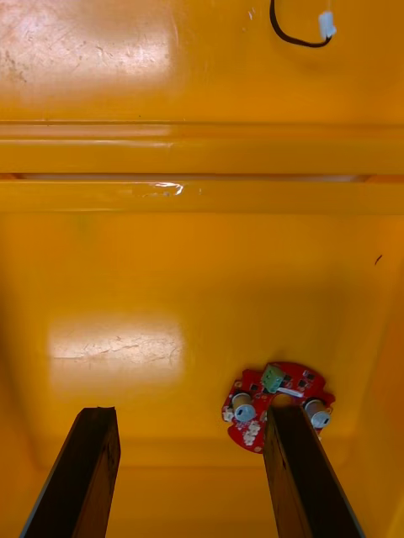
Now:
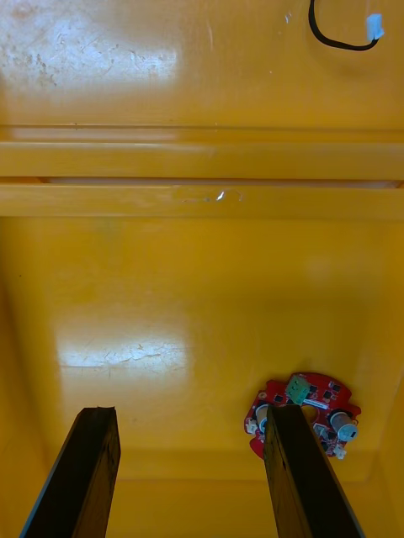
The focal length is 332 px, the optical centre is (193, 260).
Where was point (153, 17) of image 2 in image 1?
[119, 14]
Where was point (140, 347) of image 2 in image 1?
[119, 338]
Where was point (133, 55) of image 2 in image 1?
[100, 51]
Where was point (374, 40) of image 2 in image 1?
[328, 38]
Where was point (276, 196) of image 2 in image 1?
[233, 190]
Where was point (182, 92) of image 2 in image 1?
[150, 89]
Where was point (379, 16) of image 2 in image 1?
[330, 14]
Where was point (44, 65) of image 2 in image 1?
[13, 62]
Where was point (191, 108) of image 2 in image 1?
[159, 103]
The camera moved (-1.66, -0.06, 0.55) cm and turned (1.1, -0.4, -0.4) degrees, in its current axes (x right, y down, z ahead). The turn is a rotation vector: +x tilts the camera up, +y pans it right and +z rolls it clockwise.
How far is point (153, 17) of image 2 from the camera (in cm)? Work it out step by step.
In image 1: (119, 14)
Lens distortion: too large to triangulate
Depth by eye ≈ 17.3 cm
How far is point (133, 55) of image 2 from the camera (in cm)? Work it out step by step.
In image 1: (100, 51)
Lens distortion: small
Without the rotation = (100, 51) rotated by (-1.1, 0.4, 0.4) degrees = (105, 60)
Disparity in x = 105 - 133 = -28 px
Pixels from centre = 105 - 193 = -88 px
Depth = (focal length × move right - pixels from centre × move ahead) / disparity = (332 × (-1.66) - (-88) × 0.55) / (-28) = (-551.12 - (-48.4)) / (-28) = -502.72 / (-28) = 18.0 cm
